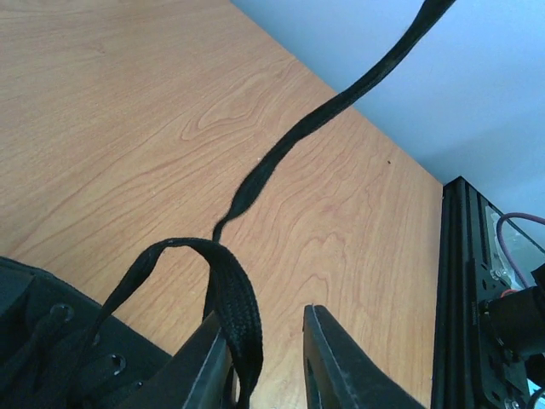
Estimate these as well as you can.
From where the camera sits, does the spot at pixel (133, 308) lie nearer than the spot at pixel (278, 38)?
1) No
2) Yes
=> 2
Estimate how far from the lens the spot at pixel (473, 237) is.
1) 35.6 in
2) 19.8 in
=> 2
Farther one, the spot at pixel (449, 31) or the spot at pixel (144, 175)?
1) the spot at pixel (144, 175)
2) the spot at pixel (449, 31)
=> 2
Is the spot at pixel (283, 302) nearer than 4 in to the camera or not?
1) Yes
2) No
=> 2
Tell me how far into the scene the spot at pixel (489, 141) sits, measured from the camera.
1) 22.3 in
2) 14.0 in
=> 1
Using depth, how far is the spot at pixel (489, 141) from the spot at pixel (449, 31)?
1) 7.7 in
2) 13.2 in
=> 1
